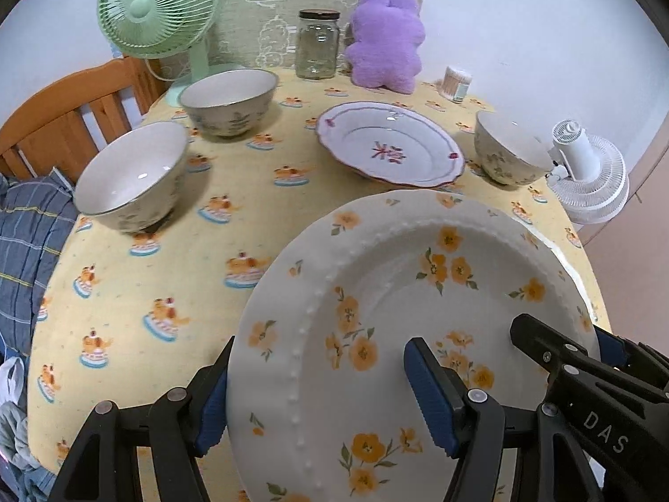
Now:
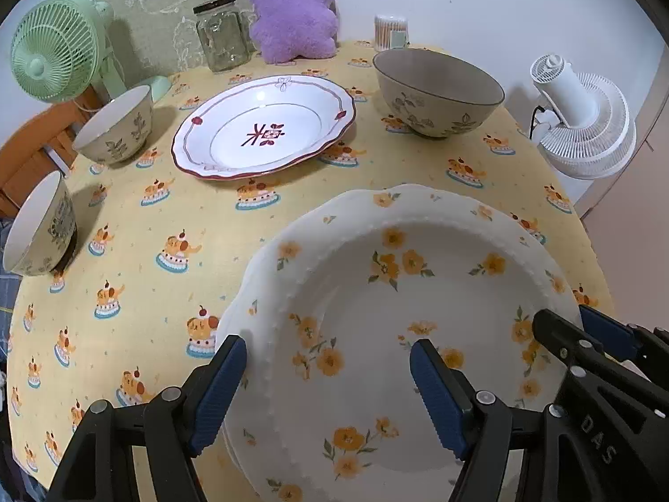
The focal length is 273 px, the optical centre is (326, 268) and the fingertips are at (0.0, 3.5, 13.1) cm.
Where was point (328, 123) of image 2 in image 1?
[442, 159]
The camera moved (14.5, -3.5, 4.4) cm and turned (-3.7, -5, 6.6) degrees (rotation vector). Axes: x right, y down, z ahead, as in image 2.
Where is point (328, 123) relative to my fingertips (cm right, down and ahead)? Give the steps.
Same point in image 1: (442, 159)
Lens distortion: too large to triangulate
Estimated depth ≈ 22.3 cm
Right of the camera ≈ 0.1 cm
Down from the camera ≈ -13.1 cm
Offset = (right, down, depth) − fingertips = (0.1, -13.1, 22.3) − (0.0, 3.5, 13.1) = (0.1, -16.6, 9.2) cm
Between the fingers? no
